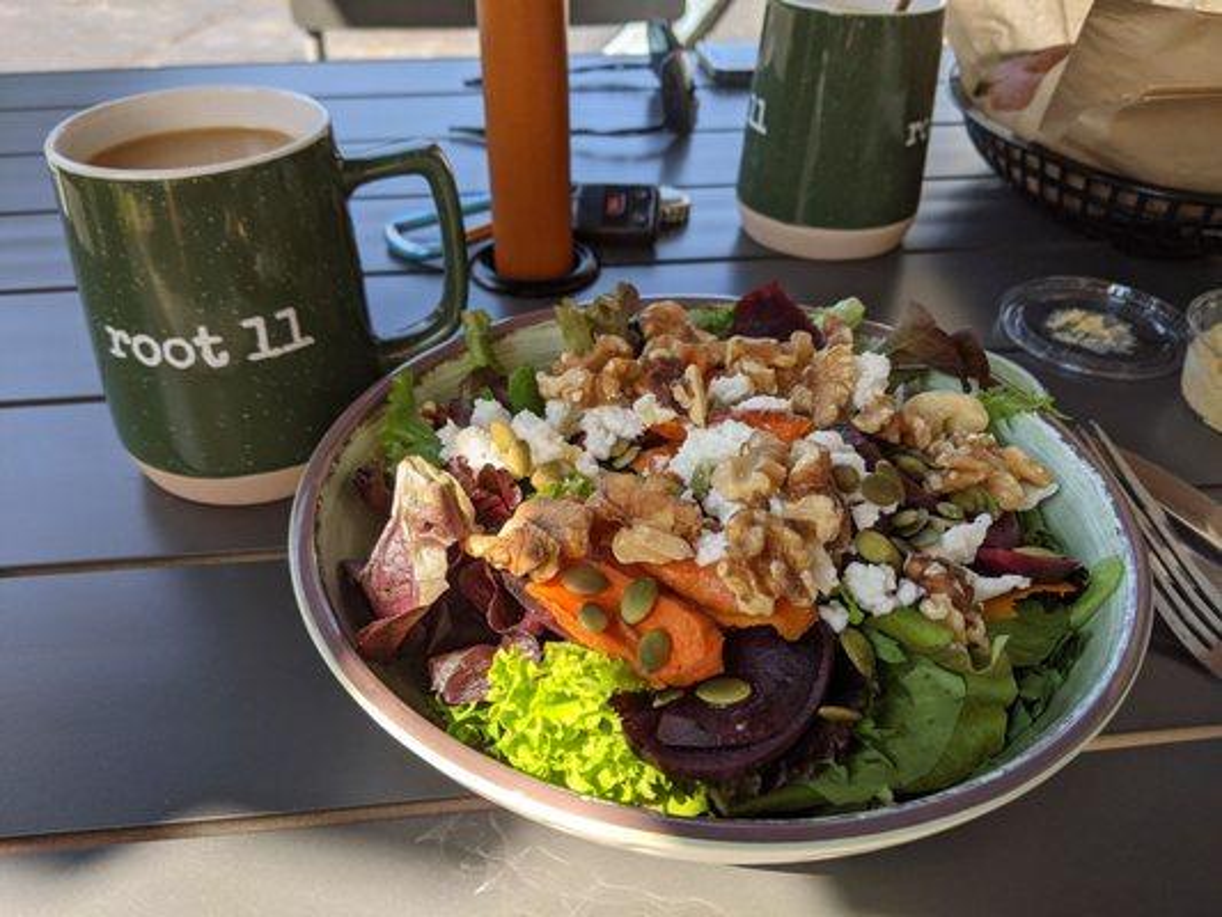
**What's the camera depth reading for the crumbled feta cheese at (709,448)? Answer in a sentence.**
It's 45.6 cm away.

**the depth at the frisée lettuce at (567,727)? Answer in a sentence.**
That's 41.3 cm.

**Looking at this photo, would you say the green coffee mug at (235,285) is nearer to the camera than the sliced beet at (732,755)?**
No

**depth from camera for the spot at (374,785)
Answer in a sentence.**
I'd estimate 44.4 cm.

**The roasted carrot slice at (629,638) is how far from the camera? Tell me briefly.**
42.1 cm.

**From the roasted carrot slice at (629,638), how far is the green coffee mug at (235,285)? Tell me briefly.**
roughly 15.9 cm

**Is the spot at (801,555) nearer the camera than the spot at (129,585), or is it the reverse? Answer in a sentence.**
That would be the spot at (801,555).

